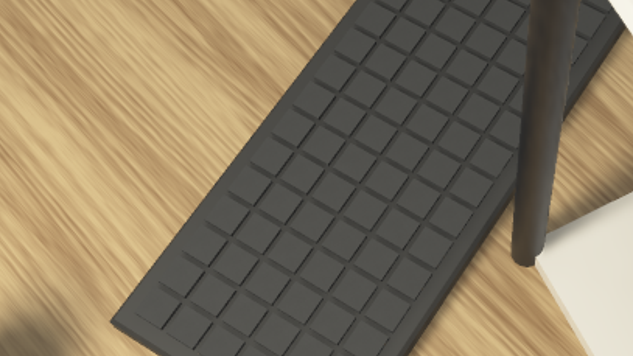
viewer distance to the keyboard at x=369, y=174 = 0.591 m
the surface at x=454, y=230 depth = 0.569 m
camera range to the surface at x=358, y=118 = 0.602 m
the surface at x=450, y=13 distance from lens = 0.623 m
the surface at x=150, y=339 distance from lens = 0.567 m
the surface at x=299, y=188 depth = 0.589 m
